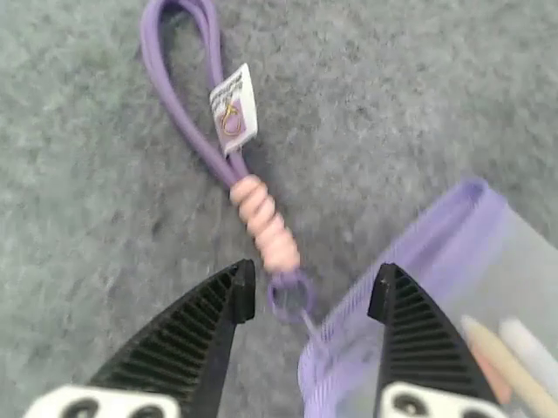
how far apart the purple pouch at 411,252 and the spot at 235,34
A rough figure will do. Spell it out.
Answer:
Thirteen centimetres.
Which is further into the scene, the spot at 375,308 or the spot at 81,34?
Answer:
The spot at 81,34.
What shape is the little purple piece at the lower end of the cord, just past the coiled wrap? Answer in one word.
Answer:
Ring
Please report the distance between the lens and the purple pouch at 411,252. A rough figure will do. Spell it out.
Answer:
Eighteen centimetres.
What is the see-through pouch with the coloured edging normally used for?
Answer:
It is normally used for holding and carrying small items.
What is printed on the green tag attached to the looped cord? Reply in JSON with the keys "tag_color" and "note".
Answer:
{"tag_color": "white", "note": "The tag on the cord is white, not green, and it has a small picture printed on it."}
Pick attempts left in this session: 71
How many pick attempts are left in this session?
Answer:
There are 71 pick attempts left in this session.
